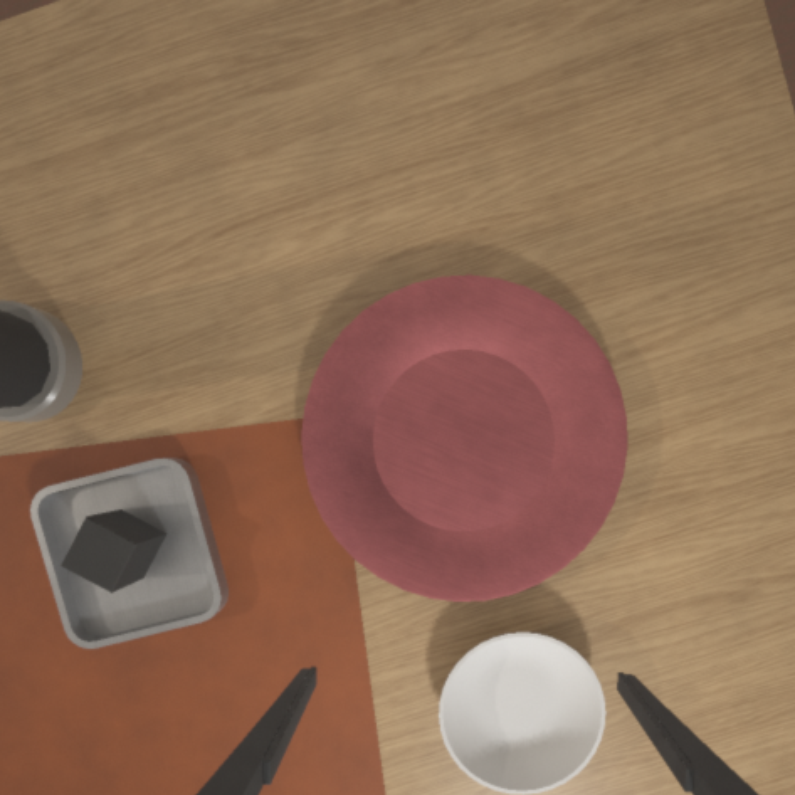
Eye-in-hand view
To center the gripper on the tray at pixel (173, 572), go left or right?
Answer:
left
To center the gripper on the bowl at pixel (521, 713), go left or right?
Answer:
right
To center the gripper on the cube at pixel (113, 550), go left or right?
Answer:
left
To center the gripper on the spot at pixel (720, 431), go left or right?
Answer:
right
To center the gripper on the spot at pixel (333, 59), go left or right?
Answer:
left
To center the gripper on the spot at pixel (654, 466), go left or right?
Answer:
right
